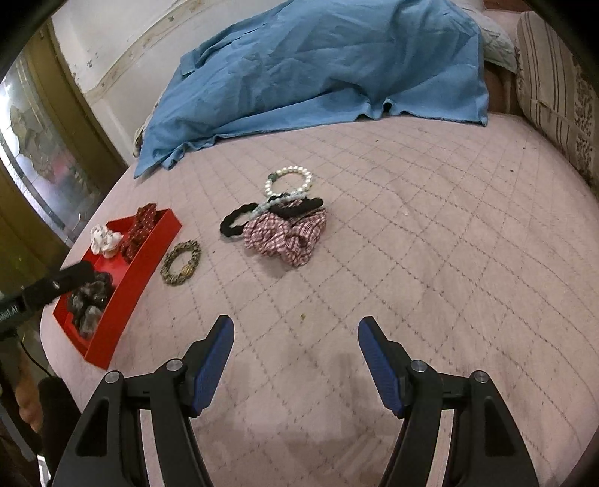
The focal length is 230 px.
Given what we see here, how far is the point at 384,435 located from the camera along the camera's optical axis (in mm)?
101

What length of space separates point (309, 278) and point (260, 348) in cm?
7.1

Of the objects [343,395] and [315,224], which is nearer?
[343,395]

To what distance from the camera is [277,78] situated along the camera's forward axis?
38.2cm

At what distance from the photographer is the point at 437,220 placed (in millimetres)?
187

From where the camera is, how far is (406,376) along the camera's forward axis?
0.07 meters

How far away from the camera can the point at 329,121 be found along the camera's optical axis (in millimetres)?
386

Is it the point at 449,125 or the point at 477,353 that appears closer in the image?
the point at 477,353

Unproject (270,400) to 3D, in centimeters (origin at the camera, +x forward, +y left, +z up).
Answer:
(13.5, 1.7, -9.7)

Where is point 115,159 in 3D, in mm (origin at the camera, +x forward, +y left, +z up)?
(918, 1023, 559)

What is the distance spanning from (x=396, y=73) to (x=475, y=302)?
1.504ft

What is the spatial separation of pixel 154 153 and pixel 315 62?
21.16 inches

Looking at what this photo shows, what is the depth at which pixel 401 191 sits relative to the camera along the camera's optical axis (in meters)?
0.22

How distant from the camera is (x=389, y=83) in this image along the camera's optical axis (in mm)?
344

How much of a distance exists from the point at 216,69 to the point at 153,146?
30.4cm

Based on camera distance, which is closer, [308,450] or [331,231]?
[308,450]

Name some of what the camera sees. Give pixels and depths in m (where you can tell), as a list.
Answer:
- plaid scrunchie [284, 235]: 0.187 m
- gold-brown beaded bracelet [181, 263]
- pearl bracelet [288, 182]
- red tray [124, 299]: 0.214 m
- striped cushion [558, 82]
- rumpled blue cloth [330, 63]: 0.332 m

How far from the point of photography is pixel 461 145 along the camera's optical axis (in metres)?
0.24
